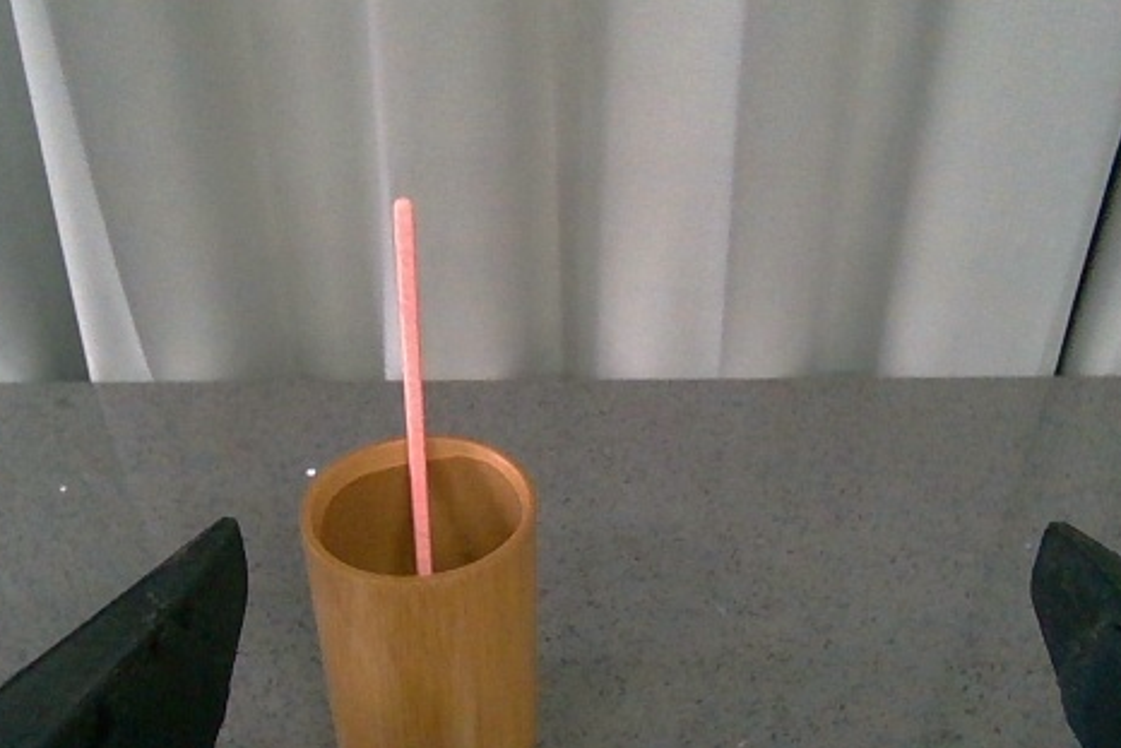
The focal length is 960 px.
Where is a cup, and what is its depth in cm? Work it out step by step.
Pixel: (426, 655)
Edge pixels: (318, 633), (535, 633)
Apparent size = 535 - 318 = 217 px
Actual size ~ 7.7 cm
Depth = focal length * actual size / apparent size = 960 * 7.7 / 217 = 34.1 cm
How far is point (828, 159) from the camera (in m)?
0.587
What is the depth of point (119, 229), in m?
0.587
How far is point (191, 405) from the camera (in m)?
0.625
